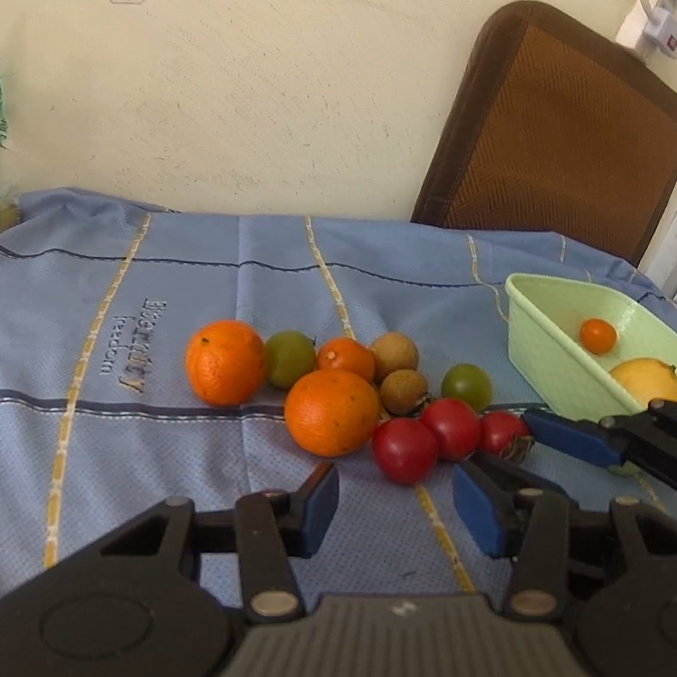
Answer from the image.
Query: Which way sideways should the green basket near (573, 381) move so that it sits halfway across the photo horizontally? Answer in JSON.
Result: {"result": "left"}
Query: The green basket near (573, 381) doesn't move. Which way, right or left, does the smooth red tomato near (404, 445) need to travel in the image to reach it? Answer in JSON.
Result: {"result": "right"}
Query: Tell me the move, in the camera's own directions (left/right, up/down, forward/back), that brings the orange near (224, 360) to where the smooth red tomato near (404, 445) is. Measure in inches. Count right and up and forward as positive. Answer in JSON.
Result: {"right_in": 3.0, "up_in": -1.4, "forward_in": 0.3}
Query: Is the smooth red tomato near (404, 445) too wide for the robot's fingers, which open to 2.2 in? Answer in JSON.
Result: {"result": false}
